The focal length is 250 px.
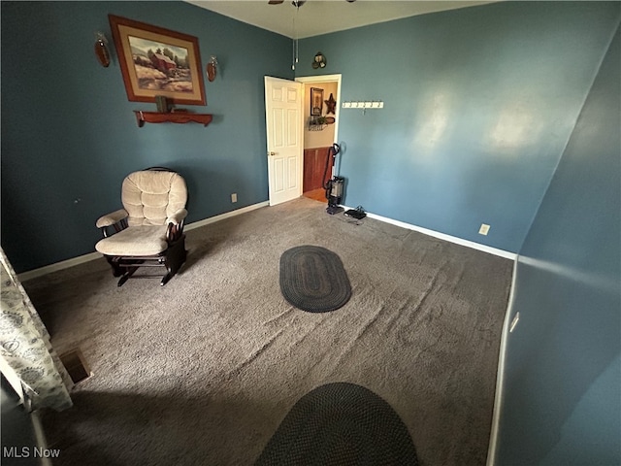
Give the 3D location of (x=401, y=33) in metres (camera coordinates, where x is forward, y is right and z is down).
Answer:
(2.94, 1.08, -2.37)

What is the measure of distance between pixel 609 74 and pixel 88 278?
4335 mm

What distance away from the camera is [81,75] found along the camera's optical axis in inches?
85.9

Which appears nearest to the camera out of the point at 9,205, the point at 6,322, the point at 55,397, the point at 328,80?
the point at 6,322

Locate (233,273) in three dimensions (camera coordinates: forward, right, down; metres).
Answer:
(2.41, -0.75, 0.39)

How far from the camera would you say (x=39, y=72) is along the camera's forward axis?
199 cm

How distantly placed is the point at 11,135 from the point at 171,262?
1549 mm

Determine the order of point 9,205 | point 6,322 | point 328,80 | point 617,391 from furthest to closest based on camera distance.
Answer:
point 328,80 → point 9,205 → point 6,322 → point 617,391

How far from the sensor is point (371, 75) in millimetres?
3285

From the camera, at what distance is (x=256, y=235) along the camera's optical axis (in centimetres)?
319

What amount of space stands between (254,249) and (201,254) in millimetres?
576

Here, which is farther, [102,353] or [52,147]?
[52,147]

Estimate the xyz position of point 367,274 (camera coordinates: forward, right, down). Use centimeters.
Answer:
(248, 57, 41)

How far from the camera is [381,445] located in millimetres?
1173

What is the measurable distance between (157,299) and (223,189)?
1.92m

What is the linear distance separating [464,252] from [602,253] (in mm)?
2326

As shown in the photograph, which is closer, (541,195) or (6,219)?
(6,219)

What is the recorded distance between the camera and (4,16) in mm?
1793

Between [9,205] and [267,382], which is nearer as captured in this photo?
[267,382]

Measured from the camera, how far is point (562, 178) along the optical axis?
6.31ft

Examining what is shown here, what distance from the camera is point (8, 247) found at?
211 centimetres

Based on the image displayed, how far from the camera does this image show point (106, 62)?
2260 mm

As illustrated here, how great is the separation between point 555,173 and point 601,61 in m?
0.90
